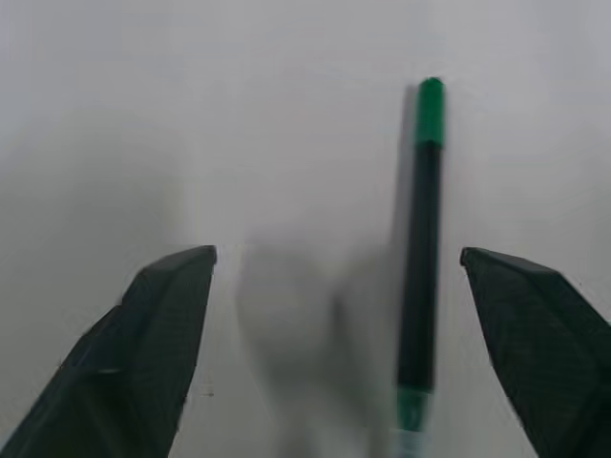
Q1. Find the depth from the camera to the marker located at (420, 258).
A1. The depth is 0.119 meters.

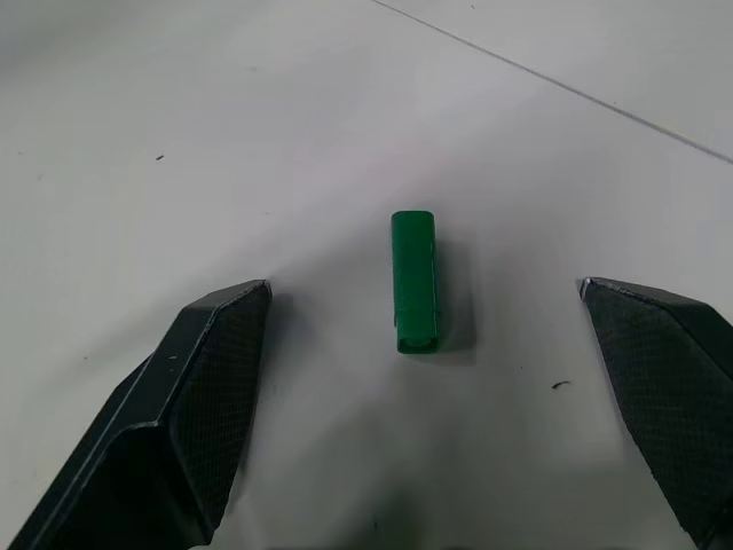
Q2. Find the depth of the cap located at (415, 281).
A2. The depth is 0.097 meters.

